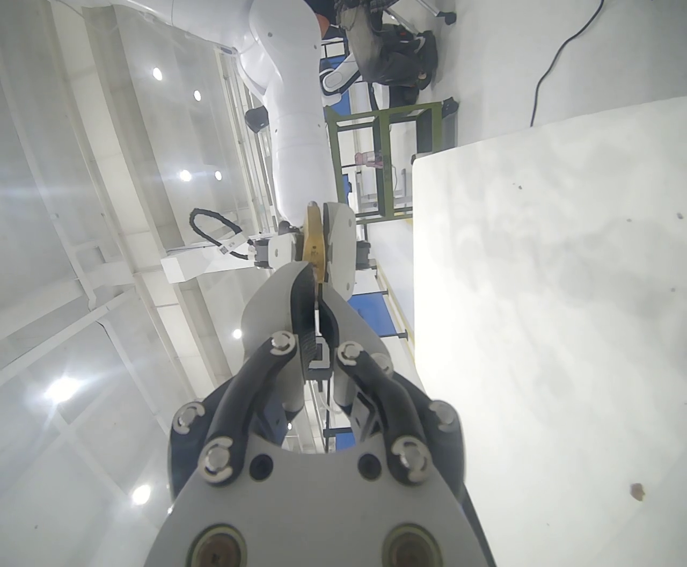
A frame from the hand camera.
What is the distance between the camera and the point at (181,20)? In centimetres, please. 29.4 centimetres
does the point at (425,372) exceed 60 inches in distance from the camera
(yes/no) No
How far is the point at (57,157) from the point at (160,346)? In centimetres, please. 252.9 centimetres
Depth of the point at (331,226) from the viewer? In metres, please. 0.146 metres
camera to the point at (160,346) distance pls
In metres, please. 3.511 metres
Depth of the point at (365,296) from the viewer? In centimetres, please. 498.1 centimetres
